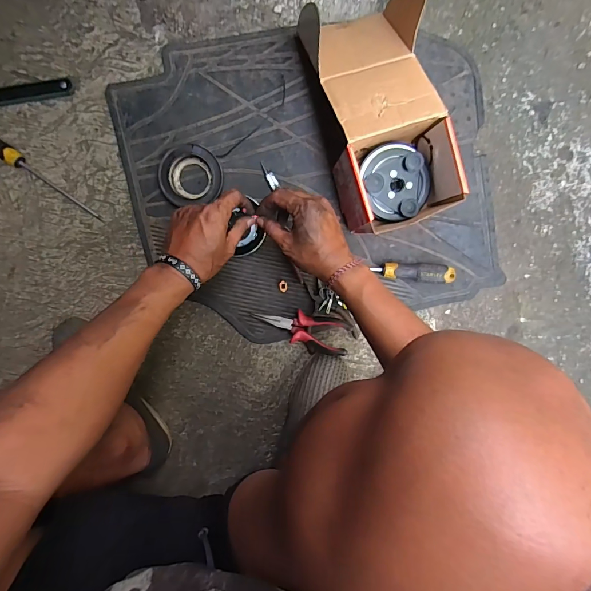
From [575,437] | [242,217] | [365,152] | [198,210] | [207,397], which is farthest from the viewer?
[207,397]

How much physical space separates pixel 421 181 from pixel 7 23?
0.656 m

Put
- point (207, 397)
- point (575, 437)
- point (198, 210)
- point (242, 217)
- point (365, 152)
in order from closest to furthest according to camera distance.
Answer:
point (575, 437)
point (198, 210)
point (242, 217)
point (365, 152)
point (207, 397)

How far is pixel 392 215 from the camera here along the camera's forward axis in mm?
565

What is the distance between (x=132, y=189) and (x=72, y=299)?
0.673 feet

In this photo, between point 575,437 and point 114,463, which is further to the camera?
point 114,463

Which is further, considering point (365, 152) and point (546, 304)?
point (546, 304)

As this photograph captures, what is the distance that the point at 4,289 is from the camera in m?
0.582

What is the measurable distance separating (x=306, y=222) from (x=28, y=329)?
19.72 inches

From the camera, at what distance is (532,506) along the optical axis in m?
0.142

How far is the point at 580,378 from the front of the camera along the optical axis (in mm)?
668

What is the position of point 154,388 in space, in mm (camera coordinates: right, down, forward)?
(-236, 156, 606)

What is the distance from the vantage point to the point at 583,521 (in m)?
0.145

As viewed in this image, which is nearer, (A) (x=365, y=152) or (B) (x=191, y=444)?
(A) (x=365, y=152)

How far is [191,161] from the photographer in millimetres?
569

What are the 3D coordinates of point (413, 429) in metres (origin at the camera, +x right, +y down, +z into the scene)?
(0.050, 0.058, 0.161)

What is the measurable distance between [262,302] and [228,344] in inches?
3.52

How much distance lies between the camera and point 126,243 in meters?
0.583

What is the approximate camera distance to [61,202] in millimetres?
573

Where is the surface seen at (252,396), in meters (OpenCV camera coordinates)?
(-0.073, 0.167, 0.605)

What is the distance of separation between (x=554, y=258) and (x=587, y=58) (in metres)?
0.310

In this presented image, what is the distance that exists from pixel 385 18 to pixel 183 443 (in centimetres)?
72.7

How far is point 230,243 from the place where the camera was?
43.7 cm
